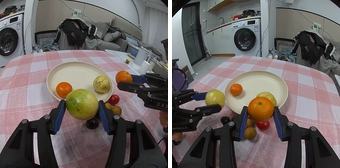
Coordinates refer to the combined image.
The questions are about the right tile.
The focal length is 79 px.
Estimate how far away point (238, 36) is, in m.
1.211
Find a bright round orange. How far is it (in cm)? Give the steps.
Position in the image: (260, 109)
Endpoints: (247, 109), (273, 109)
Size in the image = 273 - 247 = 26 px
Real size ≈ 3.7 cm
Distance = focal length × real size / size in the image = 79 × 3.7 / 26 = 11.2 cm
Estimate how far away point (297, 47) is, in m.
1.118
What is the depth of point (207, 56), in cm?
189.3
